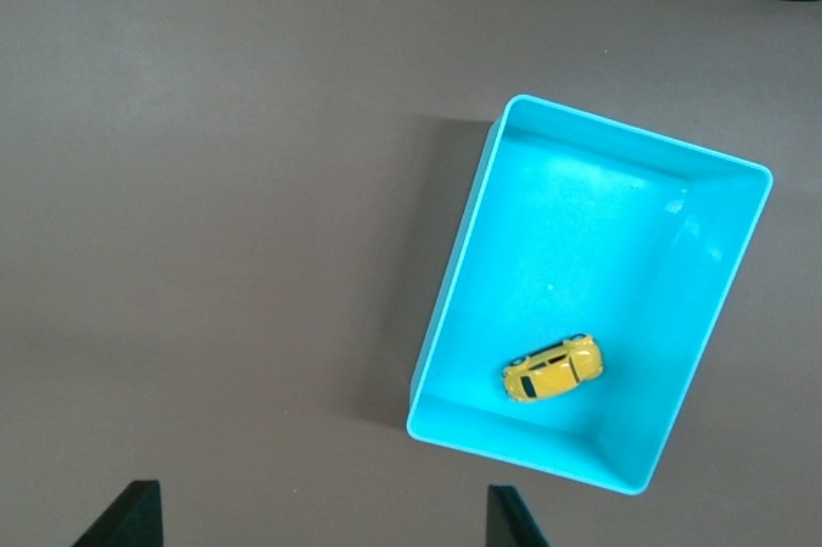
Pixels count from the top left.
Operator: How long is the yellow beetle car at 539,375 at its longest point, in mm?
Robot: 104 millimeters
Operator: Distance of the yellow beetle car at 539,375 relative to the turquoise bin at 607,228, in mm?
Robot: 170 millimeters
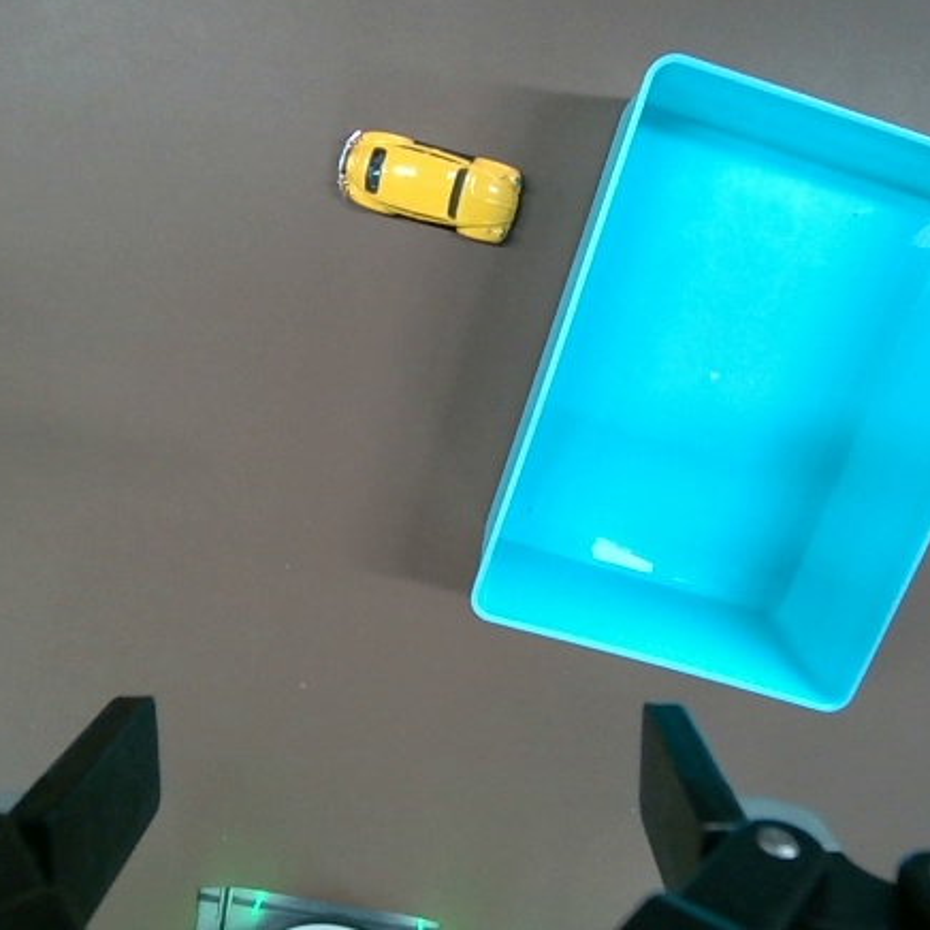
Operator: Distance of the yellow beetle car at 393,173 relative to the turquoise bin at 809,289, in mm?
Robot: 275 millimeters
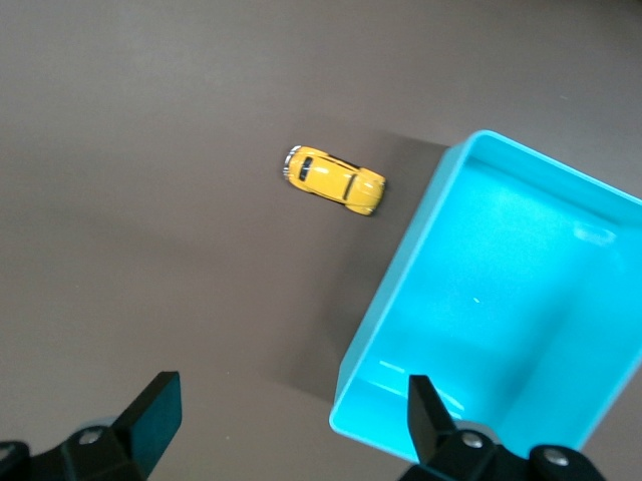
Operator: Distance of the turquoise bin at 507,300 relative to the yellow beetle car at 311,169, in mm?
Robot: 279 millimeters
